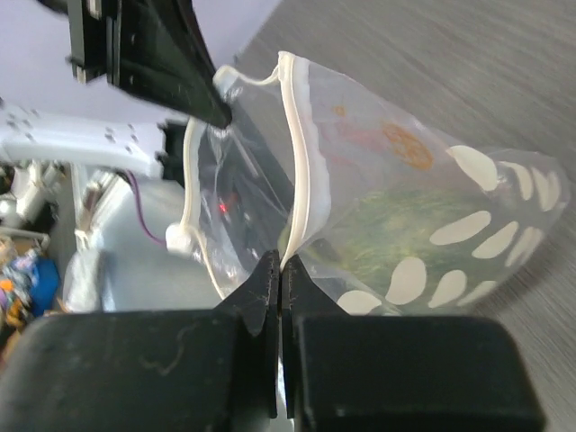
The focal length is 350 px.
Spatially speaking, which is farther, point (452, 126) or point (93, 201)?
point (93, 201)

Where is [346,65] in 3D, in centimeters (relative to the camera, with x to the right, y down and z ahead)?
(8.2, -21.9, 51.0)

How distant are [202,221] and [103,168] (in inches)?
34.36

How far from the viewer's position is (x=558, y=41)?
1.132ft

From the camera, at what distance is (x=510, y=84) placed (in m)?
0.363

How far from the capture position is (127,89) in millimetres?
248

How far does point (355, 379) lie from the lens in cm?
3.1

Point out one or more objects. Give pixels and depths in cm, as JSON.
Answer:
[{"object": "zipper", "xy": [301, 153], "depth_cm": 13.7}]

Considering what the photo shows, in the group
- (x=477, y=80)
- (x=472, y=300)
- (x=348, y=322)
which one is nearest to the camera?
(x=348, y=322)

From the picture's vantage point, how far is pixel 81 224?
973 millimetres

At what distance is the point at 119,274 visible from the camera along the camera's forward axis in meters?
0.791

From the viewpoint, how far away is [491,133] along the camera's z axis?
0.364m

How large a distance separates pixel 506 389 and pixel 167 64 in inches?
10.26

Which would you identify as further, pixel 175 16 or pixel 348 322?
pixel 175 16

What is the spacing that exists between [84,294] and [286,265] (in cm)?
81.6

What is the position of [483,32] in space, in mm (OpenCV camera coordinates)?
(219, -206, 394)

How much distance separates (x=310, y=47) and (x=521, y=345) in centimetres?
49.7

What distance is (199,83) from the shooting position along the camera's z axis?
0.243 meters
